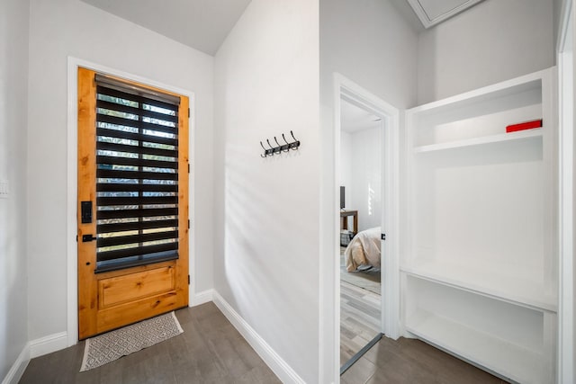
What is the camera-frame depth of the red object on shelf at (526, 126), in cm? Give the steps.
Edge pixels: (505, 129), (542, 122)
Physical size across the line of sight ≈ 26.1 cm
Size in the image = √((542 - 505)² + (129 - 122)²) = 38 px
Focal length ≈ 210 px
Distance from the camera = focal length · physical size / size in the image = 210 · 26.1 / 38 = 144.2 cm
